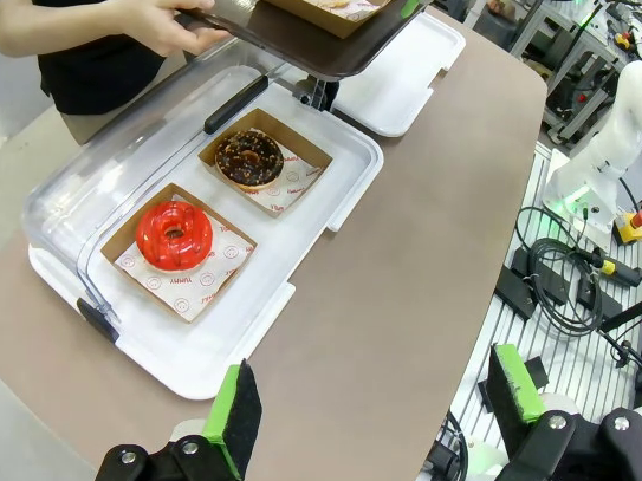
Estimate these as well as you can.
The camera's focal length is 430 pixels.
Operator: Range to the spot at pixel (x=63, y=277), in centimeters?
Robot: 44
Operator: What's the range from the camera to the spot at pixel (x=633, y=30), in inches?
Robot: 76
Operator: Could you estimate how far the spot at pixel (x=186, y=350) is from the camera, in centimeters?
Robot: 45
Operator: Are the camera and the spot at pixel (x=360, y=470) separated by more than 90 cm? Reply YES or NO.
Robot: NO
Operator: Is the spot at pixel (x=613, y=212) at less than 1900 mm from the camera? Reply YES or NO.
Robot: YES
